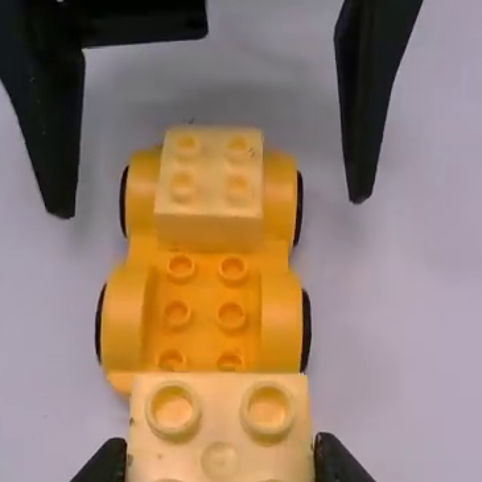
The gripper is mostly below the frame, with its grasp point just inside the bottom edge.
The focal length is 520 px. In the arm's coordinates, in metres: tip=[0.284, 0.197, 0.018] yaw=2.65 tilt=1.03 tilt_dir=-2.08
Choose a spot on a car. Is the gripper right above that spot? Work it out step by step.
Car: at (206, 304)
Going straight down, the gripper lands at: (219, 465)
Gap right in the picture ≈ -0.003 m
Gap up in the picture ≈ 0.054 m
Picture right, in the arm's axes = (cos(yaw), sin(yaw)) = (cos(2.65), sin(2.65)) = (-0.882, 0.472)
Picture up, in the arm's axes = (-sin(yaw), cos(yaw)) = (-0.472, -0.882)
Move = gap right × picture right + gap up × picture up = -0.003 × (-0.882, 0.472) + 0.054 × (-0.472, -0.882) = (-0.023, -0.049) m
Goal = tip + move = (0.284, 0.197) + (-0.023, -0.049) = (0.261, 0.148) m
Length of the move = √((-0.023)² + (-0.049)²) = 0.054 m
Lined up (within 0.02 m)? 0.054 ≥ 0.02, so no
